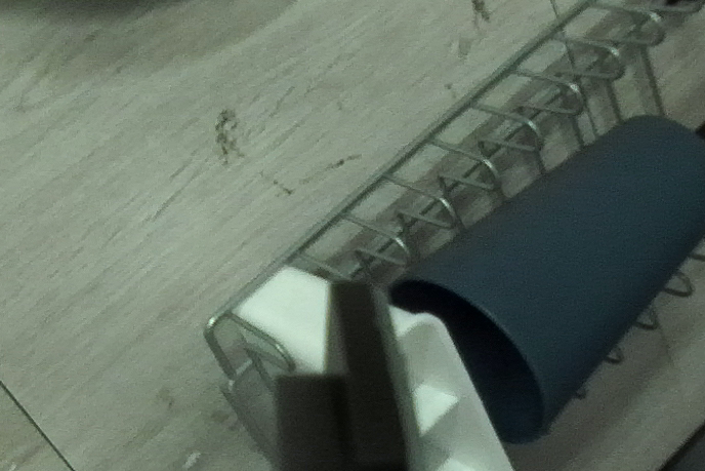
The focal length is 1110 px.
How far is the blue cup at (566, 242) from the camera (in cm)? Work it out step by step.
Actual span ~ 7.3 cm
Edge pixels: (524, 190), (633, 324)
Span in pixels = sqrt((633 - 524)**2 + (324 - 190)**2) = 173 px
Distance = focal length * actual span / span in pixels = 1110 * 7.3 / 173 = 46.8 cm
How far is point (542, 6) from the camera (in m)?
0.52
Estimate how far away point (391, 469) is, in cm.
11.2
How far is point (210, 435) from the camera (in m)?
0.49
